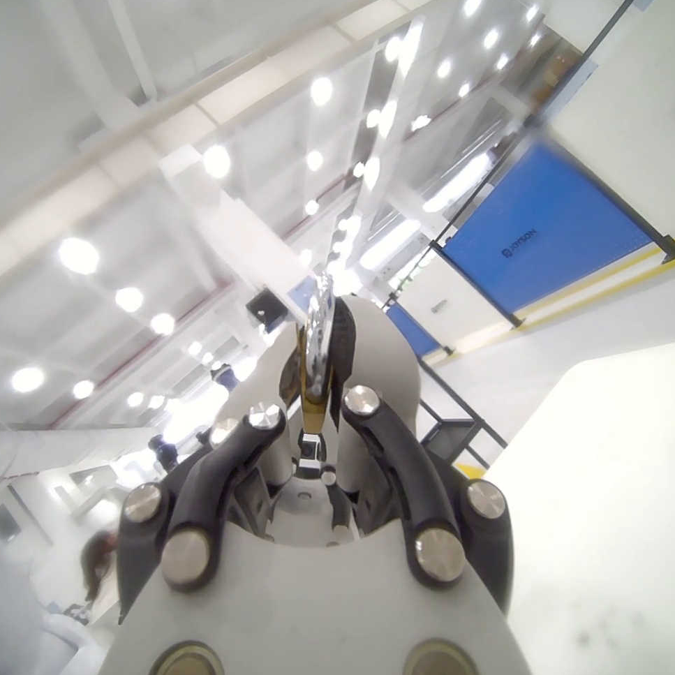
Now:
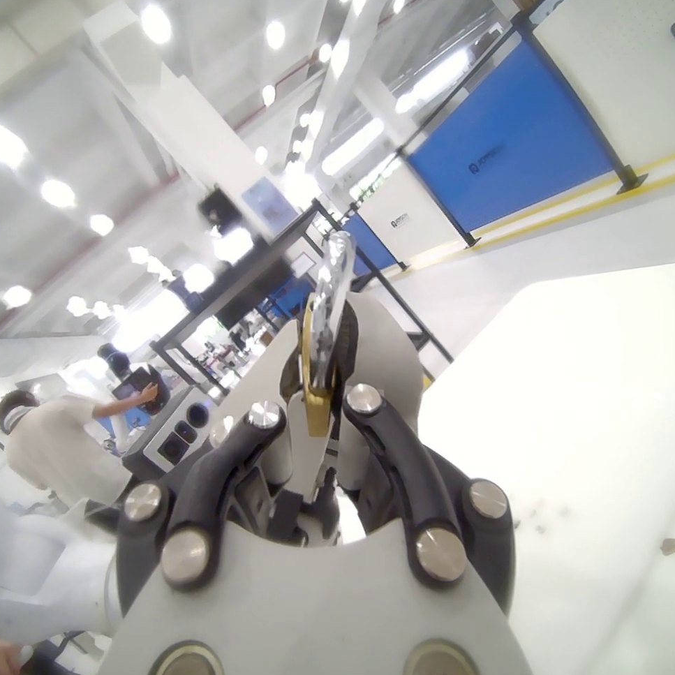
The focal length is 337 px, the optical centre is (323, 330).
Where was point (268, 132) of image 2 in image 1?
[311, 238]
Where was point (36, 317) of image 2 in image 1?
[97, 409]
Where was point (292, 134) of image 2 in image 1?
[332, 237]
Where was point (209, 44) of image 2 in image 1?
[260, 172]
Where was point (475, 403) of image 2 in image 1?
[530, 497]
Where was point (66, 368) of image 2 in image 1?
[118, 460]
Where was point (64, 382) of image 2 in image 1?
[114, 474]
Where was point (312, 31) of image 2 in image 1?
[346, 154]
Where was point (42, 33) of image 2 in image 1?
[125, 171]
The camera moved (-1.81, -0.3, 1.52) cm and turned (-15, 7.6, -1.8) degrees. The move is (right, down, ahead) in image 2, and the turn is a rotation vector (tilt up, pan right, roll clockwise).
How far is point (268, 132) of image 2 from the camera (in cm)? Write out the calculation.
Match in image 1: (311, 238)
Lens distortion: small
Without the rotation = (311, 238) rotated by (15, -7.6, 1.8) degrees = (266, 130)
Parallax in x = 266 - 268 = -2 px, too small to triangulate
Depth by eye ~ 480.3 cm
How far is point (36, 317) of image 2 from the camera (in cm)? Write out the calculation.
Match in image 1: (97, 409)
Lens distortion: too large to triangulate
Depth by eye ~ 472.0 cm
